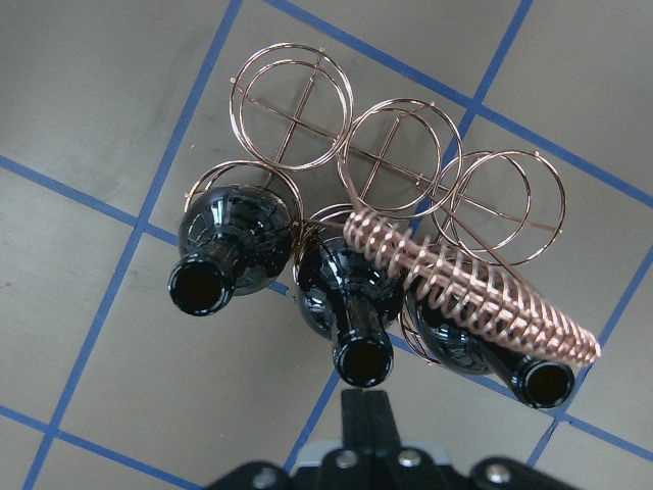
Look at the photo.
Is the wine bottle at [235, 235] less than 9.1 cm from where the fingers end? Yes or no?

no

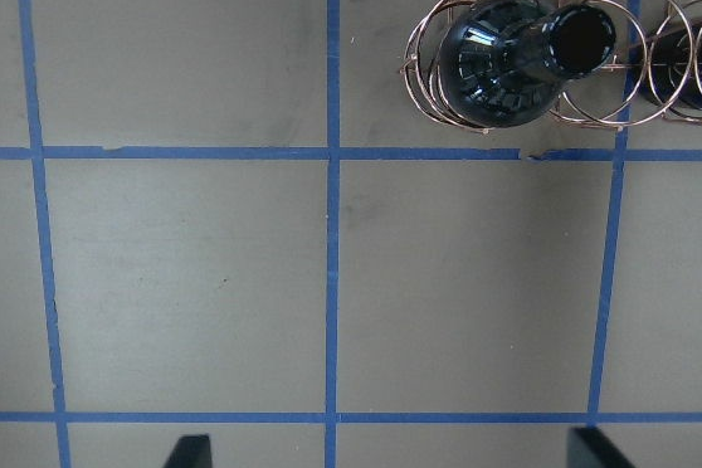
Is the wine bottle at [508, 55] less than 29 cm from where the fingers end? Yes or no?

yes

